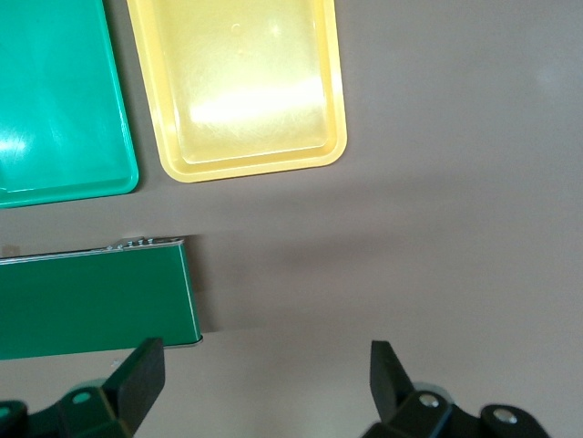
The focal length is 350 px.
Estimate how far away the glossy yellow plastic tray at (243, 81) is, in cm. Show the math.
Actual size ≈ 26.5 cm
Edge pixels: (146, 92), (339, 73)
Size in pixels = √((339 - 146)² + (92 - 73)²) = 194 px
Depth = focal length × actual size / size in pixels = 350 × 26.5 / 194 = 47.8 cm
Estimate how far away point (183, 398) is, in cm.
62.0
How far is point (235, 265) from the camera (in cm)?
56.1
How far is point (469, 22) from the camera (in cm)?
47.3
